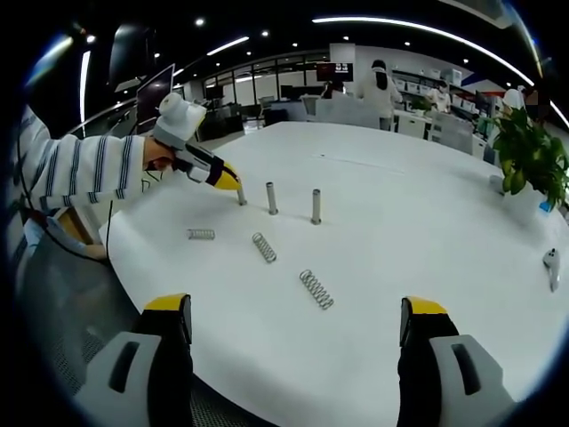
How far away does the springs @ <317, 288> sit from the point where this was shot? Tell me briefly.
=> About 21.1 cm from the camera.
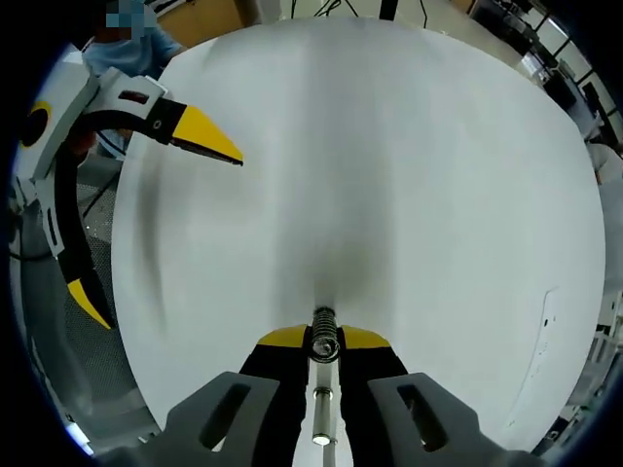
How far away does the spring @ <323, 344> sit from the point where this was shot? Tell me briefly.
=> About 9.2 cm from the camera.
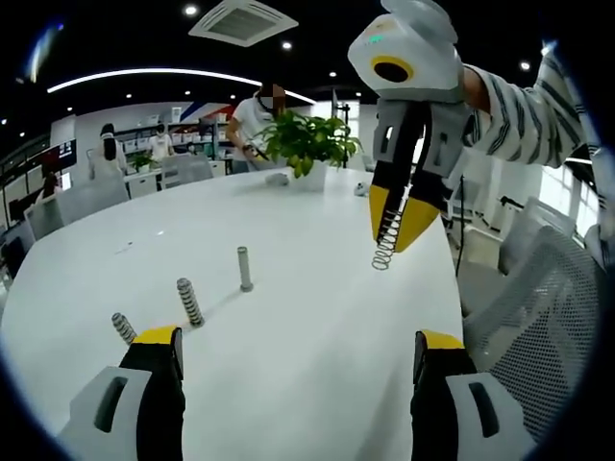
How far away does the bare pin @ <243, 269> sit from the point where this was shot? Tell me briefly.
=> About 23.5 cm from the camera.
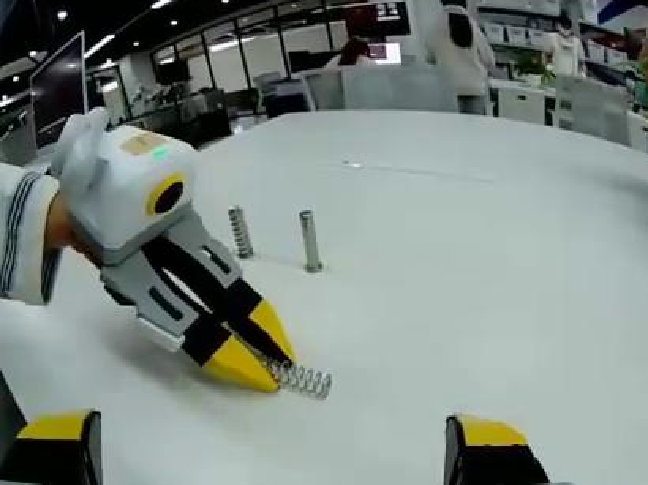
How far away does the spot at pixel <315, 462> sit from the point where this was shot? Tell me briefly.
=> About 15.7 cm from the camera.
